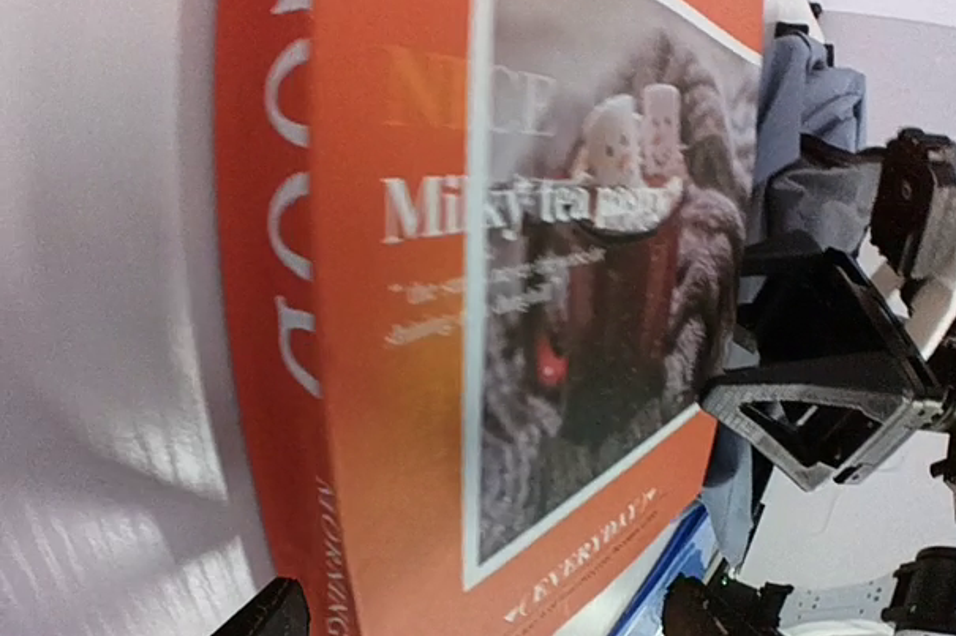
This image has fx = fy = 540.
> Compute the depth of the orange book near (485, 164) in camera coordinates. Report lengths in millimetres.
83 mm
> In gripper terms, how much left/right and up/down until the tool tip points at the orange book? Report lengths in millimetres.
left by 1 mm, up by 75 mm
